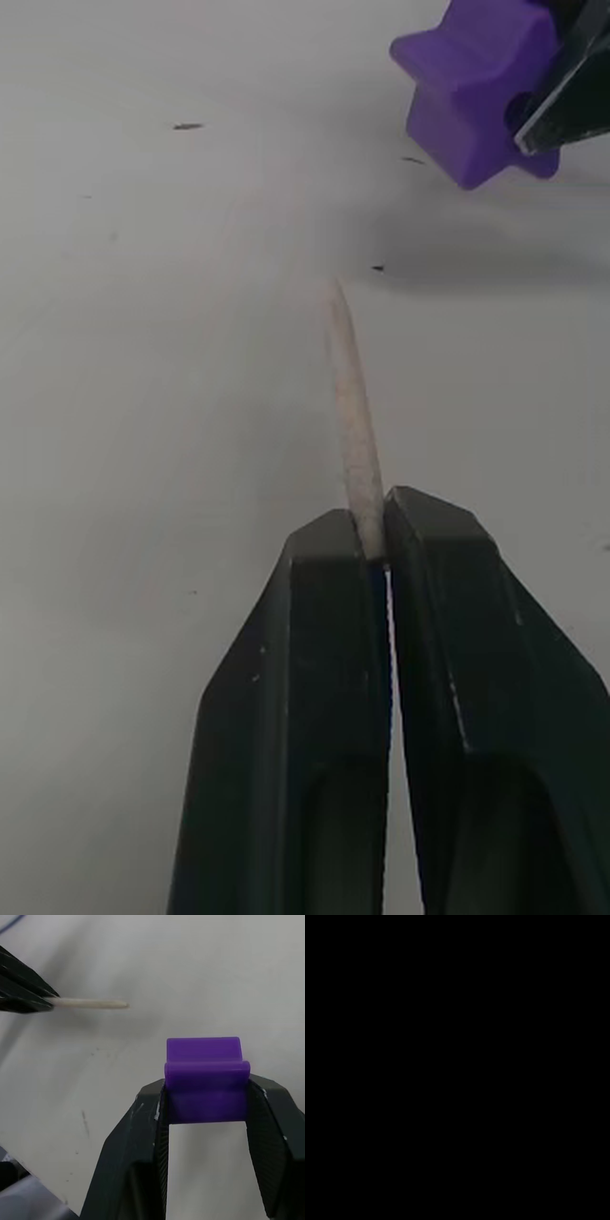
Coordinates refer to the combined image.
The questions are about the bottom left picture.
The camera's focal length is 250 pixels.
[request] What is the depth value of the purple block at x=204, y=1079?
[reply] 0.085 m
[request] Does the width of the purple block at x=204, y=1079 exceed 0.047 m?
[reply] nope
